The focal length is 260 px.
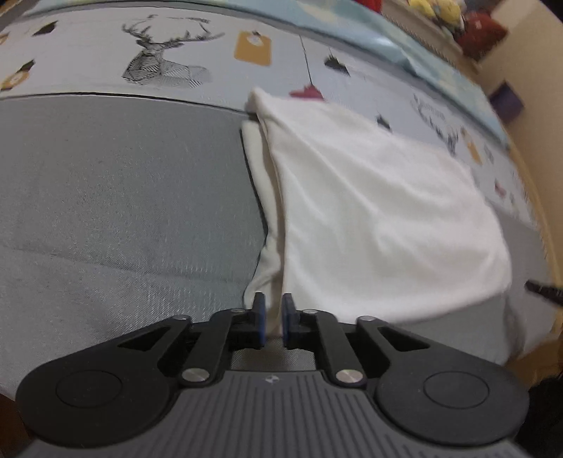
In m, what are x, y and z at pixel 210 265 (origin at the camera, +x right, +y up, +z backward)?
(-0.054, -0.025, -0.216)

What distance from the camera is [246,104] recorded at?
11.94 inches

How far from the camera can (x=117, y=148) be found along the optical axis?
22.3 cm

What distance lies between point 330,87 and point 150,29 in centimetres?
33.7

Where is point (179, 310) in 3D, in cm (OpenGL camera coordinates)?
(-7.5, -5.9, -19.3)

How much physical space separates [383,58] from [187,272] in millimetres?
728

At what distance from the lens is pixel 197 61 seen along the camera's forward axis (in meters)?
0.309

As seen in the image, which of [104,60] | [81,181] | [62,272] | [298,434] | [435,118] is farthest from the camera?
[435,118]

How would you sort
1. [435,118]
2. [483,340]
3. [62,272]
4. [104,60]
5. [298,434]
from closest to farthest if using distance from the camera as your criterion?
[298,434] < [62,272] < [104,60] < [483,340] < [435,118]

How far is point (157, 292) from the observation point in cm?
19.2

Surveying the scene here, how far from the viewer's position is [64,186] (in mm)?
189

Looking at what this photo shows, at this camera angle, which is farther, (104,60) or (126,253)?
(104,60)

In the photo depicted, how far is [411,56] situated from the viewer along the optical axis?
63.5cm

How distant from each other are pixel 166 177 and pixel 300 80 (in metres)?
0.274

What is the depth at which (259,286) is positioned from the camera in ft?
0.681

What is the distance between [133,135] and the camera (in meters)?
0.234

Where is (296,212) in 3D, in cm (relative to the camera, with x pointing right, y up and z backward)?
(1.8, 1.9, -21.7)

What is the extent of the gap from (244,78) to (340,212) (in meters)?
0.245

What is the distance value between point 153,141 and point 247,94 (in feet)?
0.480

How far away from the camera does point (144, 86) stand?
0.860ft

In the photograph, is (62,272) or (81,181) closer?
(62,272)

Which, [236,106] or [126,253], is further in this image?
[236,106]

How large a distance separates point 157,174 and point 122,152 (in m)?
0.049
